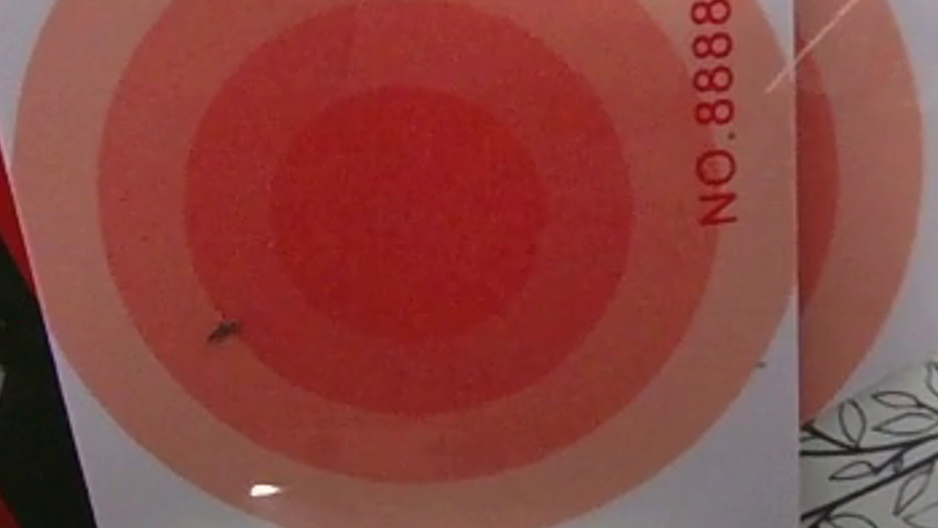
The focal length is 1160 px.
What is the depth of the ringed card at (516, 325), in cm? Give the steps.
Actual size ≈ 5.5 cm
Endpoints: (63, 376), (791, 295)
Size in pixels = √((791 − 63)² + (376 − 295)²) = 732 px
Distance = focal length × actual size / size in pixels = 1160 × 5.5 / 732 = 8.7 cm
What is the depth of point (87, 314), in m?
0.087
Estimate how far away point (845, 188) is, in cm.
8.2
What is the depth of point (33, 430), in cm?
9.1
